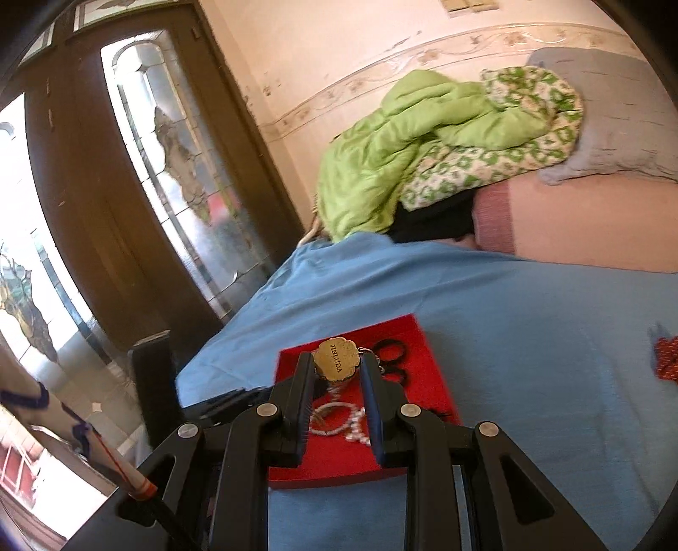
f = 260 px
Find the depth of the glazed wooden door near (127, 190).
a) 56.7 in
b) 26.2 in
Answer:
b
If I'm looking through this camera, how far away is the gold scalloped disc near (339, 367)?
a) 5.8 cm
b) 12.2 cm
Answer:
b
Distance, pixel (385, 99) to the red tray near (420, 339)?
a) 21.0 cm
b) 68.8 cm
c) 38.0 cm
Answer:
b
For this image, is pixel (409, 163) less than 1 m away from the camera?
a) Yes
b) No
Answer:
a
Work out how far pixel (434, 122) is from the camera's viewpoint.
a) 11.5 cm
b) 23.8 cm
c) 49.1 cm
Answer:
c
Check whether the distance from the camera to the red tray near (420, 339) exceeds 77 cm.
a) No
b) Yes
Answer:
a
